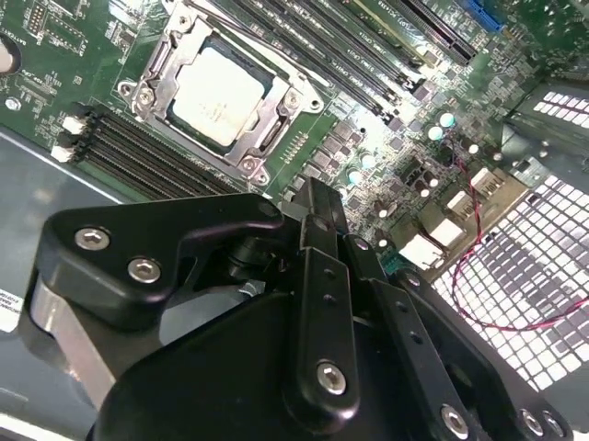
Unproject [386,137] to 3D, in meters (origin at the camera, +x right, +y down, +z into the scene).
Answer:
(0.057, -0.049, 0.221)

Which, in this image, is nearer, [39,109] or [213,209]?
[213,209]

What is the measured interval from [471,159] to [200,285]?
18.9 cm

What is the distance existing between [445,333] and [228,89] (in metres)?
0.17

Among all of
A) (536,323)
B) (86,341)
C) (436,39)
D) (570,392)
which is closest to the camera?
(86,341)

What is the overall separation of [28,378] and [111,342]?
9.8cm

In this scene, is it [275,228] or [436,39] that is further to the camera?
[436,39]

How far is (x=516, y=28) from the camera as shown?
17.3 centimetres

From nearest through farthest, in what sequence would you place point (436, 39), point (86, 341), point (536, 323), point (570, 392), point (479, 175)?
1. point (86, 341)
2. point (570, 392)
3. point (536, 323)
4. point (436, 39)
5. point (479, 175)

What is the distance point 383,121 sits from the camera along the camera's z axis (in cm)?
20.1

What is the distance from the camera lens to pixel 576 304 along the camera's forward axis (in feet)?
0.46

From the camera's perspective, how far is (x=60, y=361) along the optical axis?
0.07 meters

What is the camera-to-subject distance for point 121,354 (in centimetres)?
6.3

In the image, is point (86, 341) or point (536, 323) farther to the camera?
point (536, 323)

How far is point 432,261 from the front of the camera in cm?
22.5

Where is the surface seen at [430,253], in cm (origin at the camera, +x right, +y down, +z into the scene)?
(8.4, 2.1, 22.3)

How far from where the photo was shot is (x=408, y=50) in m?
0.20

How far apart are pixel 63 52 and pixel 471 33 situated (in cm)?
22.6

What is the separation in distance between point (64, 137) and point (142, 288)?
18.3 centimetres

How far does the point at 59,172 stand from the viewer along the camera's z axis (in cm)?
22.3

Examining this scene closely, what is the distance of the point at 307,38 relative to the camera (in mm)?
195

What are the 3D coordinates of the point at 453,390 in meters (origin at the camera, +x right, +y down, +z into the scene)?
(0.032, 0.035, 0.072)

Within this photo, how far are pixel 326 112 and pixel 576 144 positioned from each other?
0.407 feet
